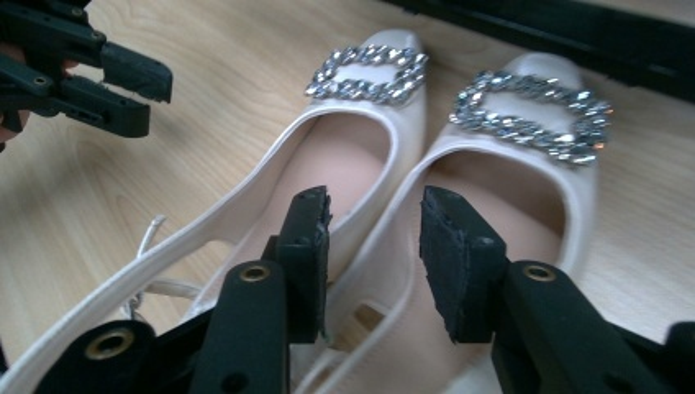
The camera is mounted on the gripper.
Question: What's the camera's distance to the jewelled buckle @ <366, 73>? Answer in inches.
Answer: Around 6.8 inches

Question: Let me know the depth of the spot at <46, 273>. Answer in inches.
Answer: Around 10.2 inches

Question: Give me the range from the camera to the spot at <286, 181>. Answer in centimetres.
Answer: Around 21.3 centimetres

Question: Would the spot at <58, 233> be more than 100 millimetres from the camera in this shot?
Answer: Yes

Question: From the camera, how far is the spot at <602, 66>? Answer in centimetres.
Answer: Around 17.5 centimetres

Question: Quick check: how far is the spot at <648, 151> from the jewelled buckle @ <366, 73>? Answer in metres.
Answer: Around 0.133 metres

